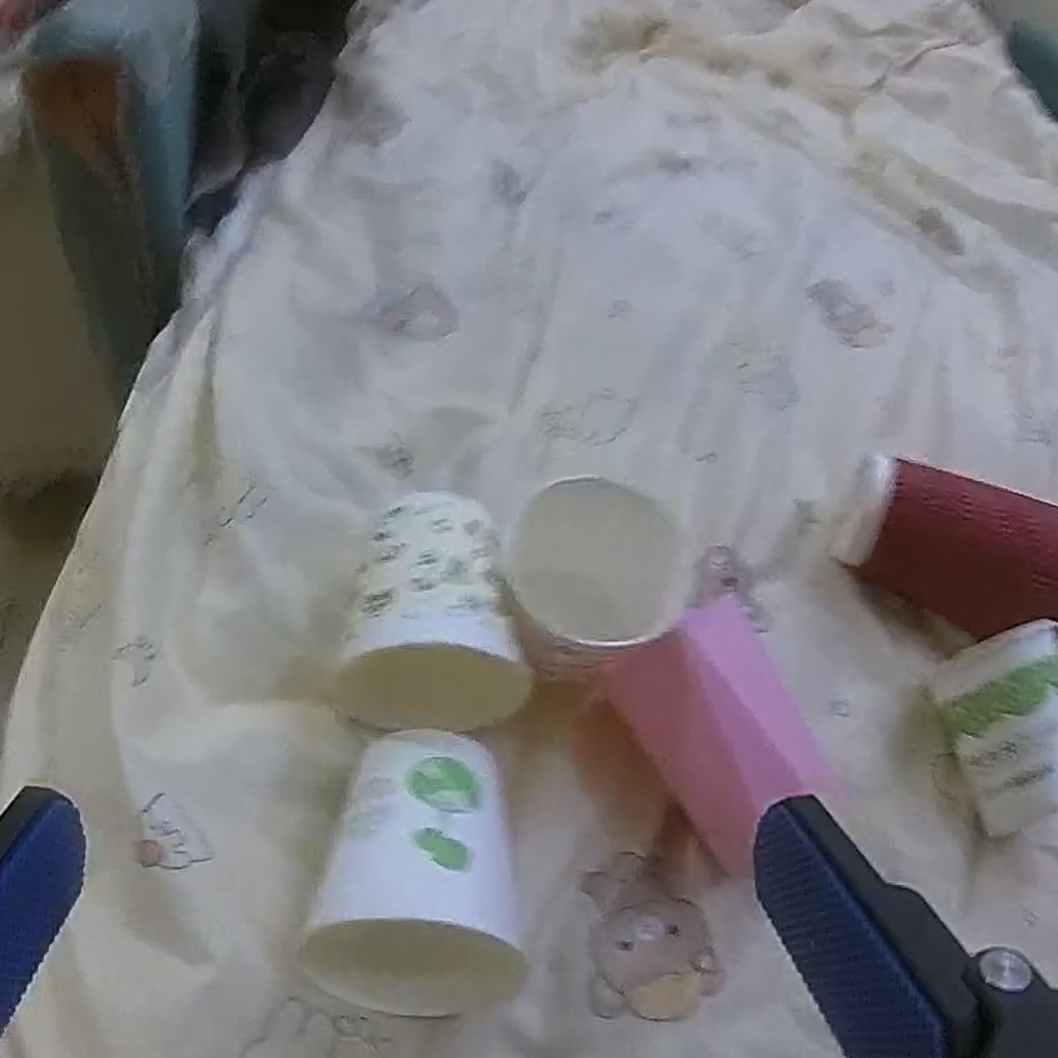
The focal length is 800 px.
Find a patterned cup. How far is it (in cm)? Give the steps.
Pixel: (431, 603)
Endpoints: (355, 596), (520, 641)
Apparent size = √((520 − 355)² + (641 − 596)²) = 171 px
Physical size ≈ 6.0 cm
Depth = focal length × physical size ÷ apparent size = 800 × 6.0 ÷ 171 = 28.1 cm
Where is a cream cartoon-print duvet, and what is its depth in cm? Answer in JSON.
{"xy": [669, 286], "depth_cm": 49.8}
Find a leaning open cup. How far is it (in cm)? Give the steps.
Pixel: (599, 568)
Endpoints: (517, 522), (682, 611)
Apparent size = √((682 − 517)² + (611 − 522)²) = 187 px
Physical size ≈ 6.8 cm
Depth = focal length × physical size ÷ apparent size = 800 × 6.8 ÷ 187 = 29.1 cm
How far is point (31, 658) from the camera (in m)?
0.34
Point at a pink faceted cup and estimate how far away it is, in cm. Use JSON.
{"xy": [723, 724], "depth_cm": 26.3}
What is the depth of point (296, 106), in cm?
67.7
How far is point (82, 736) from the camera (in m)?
0.28
